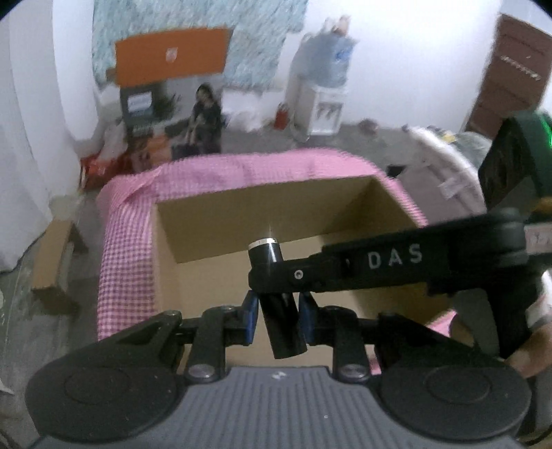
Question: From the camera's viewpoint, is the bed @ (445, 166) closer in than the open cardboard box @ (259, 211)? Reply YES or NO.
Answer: NO

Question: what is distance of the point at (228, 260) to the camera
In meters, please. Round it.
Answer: 0.36 meters

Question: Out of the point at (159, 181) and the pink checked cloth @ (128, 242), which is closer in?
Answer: the pink checked cloth @ (128, 242)

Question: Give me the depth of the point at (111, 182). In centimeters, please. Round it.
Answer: 42 centimeters

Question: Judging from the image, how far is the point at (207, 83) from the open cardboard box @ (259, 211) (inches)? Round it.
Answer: 35 inches

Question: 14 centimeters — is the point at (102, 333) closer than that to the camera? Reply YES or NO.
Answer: NO

